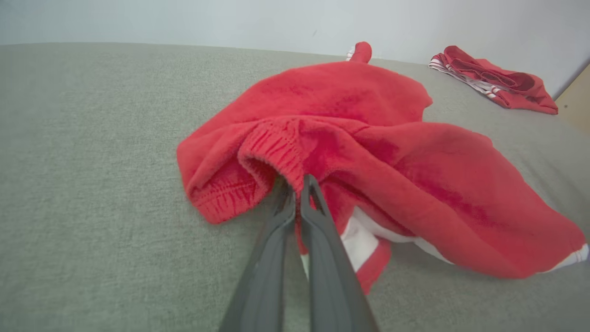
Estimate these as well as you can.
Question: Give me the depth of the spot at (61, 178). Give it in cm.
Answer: Approx. 13.7 cm

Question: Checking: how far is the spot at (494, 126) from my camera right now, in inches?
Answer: Approx. 11.8 in

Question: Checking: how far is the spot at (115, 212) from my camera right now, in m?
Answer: Approx. 0.131 m

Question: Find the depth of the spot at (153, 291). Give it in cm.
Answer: Approx. 11.2 cm

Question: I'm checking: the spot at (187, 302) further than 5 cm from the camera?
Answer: Yep

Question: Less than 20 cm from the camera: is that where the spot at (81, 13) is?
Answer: Nope

